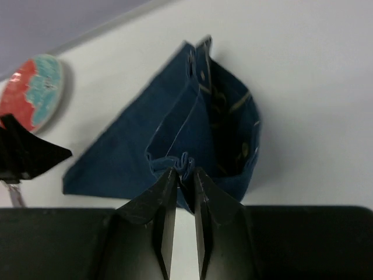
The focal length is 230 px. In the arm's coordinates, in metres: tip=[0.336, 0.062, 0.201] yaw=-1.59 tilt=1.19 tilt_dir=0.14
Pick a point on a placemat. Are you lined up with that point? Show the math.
Placemat: at (134, 158)
Spot straight below the gripper: (184, 171)
Gap right in the picture ≈ -0.168 m
Gap up in the picture ≈ 0.063 m
Picture right, in the arm's axes = (cos(yaw), sin(yaw)) = (cos(-1.59), sin(-1.59)) = (-0.019, -1.000)
Picture up, in the arm's axes = (-sin(yaw), cos(yaw)) = (1.000, -0.019)
Move = gap right × picture right + gap up × picture up = -0.168 × (-0.019, -1.000) + 0.063 × (1.000, -0.019) = (0.066, 0.167) m
Target = tip + move = (0.336, 0.062) + (0.066, 0.167) = (0.402, 0.229) m
Length of the move = √(0.066² + 0.167²) = 0.180 m
Lined up (within 0.02 m)? 0.180 ≥ 0.02, so no
